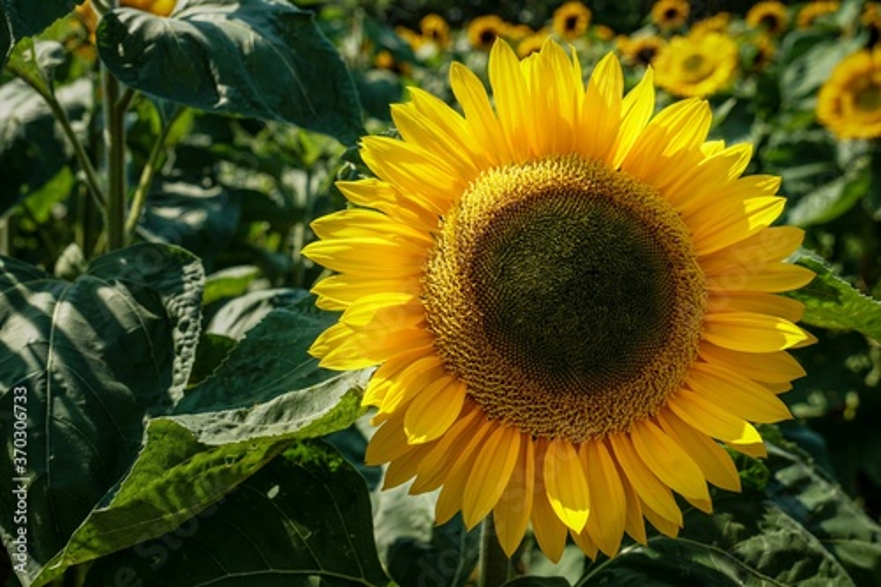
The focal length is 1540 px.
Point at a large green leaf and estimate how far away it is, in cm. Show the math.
Pixel: (224, 432)
Opposite edges: (41, 580), (330, 319)
Size in pixels = √((330 − 41)² + (580 − 319)²) = 389 px
True size ≈ 14.3 cm
Depth = focal length × true size / size in pixels = 1540 × 14.3 / 389 = 56.6 cm
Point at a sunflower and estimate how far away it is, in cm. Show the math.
Pixel: (561, 302)
Opposite edges: (420, 90), (705, 510)
Size in pixels = √((705 − 420)² + (510 − 90)²) = 508 px
True size ≈ 19.5 cm
Depth = focal length × true size / size in pixels = 1540 × 19.5 / 508 = 59.1 cm
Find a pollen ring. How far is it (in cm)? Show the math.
Pixel: (564, 297)
Opposite edges: (476, 180), (652, 413)
Size in pixels = √((652 − 476)² + (413 − 180)²) = 292 px
True size ≈ 11.3 cm
Depth = focal length × true size / size in pixels = 1540 × 11.3 / 292 = 59.6 cm
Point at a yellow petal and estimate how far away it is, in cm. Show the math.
Pixel: (369, 256)
Opposite edges: (303, 251), (423, 261)
Size in pixels = √((423 − 303)² + (261 − 251)²) = 120 px
True size ≈ 4.5 cm
Depth = focal length × true size / size in pixels = 1540 × 4.5 / 120 = 57.8 cm
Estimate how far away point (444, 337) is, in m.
0.590
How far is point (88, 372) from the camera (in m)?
0.632
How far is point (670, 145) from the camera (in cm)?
60.2
